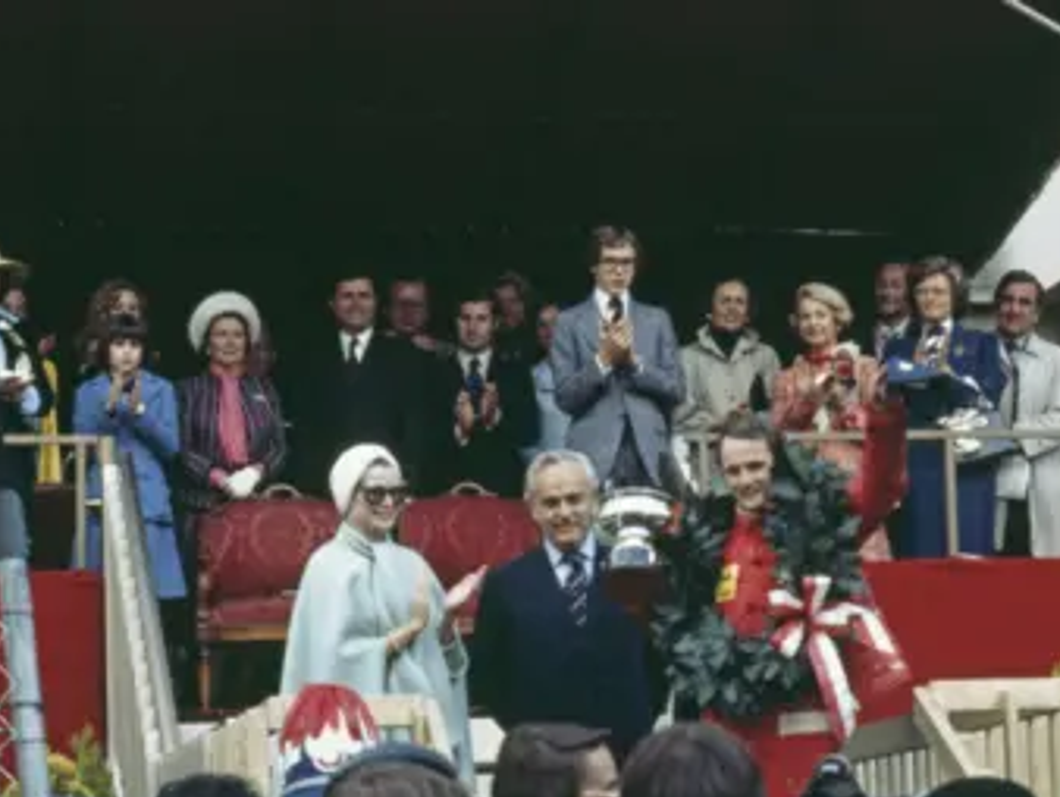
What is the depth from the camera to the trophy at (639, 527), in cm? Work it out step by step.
Edges: (634, 486), (634, 568)
Actual span across the view ≈ 24.3 cm
Apparent span = 568 − 486 = 82 px
Focal length ≈ 3210 px
Depth = focal length × actual span / apparent span = 3210 × 24.3 / 82 = 951.3 cm
